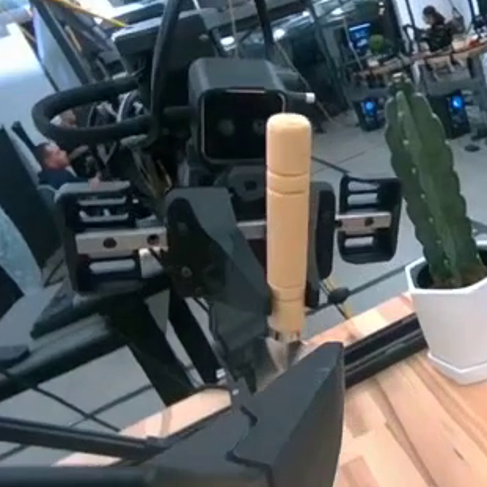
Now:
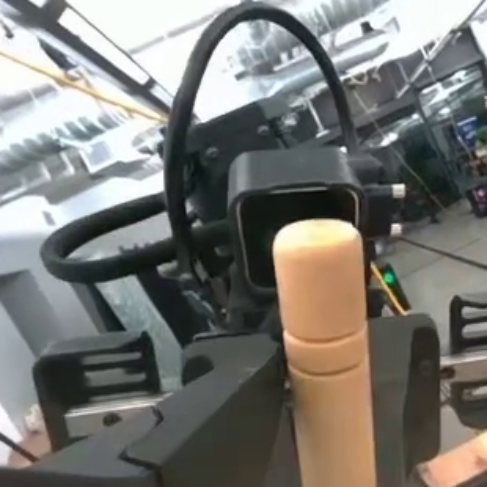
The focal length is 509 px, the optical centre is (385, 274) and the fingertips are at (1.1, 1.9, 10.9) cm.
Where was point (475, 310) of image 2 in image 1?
[357, 184]
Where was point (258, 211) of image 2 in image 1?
[215, 104]
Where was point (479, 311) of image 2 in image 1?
[360, 186]
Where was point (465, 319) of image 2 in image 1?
[350, 191]
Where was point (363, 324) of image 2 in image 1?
[308, 171]
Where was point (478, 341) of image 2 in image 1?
[357, 206]
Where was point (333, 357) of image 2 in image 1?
[295, 184]
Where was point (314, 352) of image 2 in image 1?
[285, 181]
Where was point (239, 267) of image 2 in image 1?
[197, 144]
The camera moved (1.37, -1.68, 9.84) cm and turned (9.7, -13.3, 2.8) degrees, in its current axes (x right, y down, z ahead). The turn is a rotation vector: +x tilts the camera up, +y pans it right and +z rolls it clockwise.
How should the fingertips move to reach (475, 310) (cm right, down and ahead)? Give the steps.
Match in image 1: (357, 184)
Lens distortion: small
Corrected for the turn = (357, 184) rotated by (-9.7, 13.3, -2.8) degrees = (474, 269)
Disparity in y = 269 - 310 = -41 px
Pixels from centre = 269 - 274 = -5 px
Depth = (focal length * move down - pixels from centre * move ahead) / disparity = (509 * (-1.68) - (-5) * 9.84) / (-41) = (-855.12 - (-49.2)) / (-41) = -805.92 / (-41) = 19.7 cm
Right of the camera = (x - centre x) * depth / focal length = (475 - 385) * 19.7 / 509 = 3.5 cm
Down from the camera = (y - centre y) * depth / focal length = (310 - 274) * 19.7 / 509 = 1.4 cm
From the fingertips = (right, down, depth) - fingertips = (3.5, 1.4, 19.7) - (1.1, 1.9, 10.9) = (2.4, -0.5, 8.8) cm
Between the fingers? no
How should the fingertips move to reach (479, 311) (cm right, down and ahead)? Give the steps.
Match in image 1: (360, 186)
Lens distortion: small
Corrected for the turn = (360, 186) rotated by (-9.7, 13.3, -2.8) degrees = (477, 271)
Disparity in y = 271 - 311 = -40 px
Pixels from centre = 271 - 274 = -3 px
Depth = (focal length * move down - pixels from centre * move ahead) / disparity = (509 * (-1.68) - (-3) * 9.84) / (-40) = (-855.12 - (-29.52)) / (-40) = -825.6 / (-40) = 20.6 cm
Right of the camera = (x - centre x) * depth / focal length = (479 - 385) * 20.6 / 509 = 3.8 cm
Down from the camera = (y - centre y) * depth / focal length = (311 - 274) * 20.6 / 509 = 1.5 cm
From the fingertips = (right, down, depth) - fingertips = (3.8, 1.5, 20.6) - (1.1, 1.9, 10.9) = (2.7, -0.4, 9.7) cm
Between the fingers? no
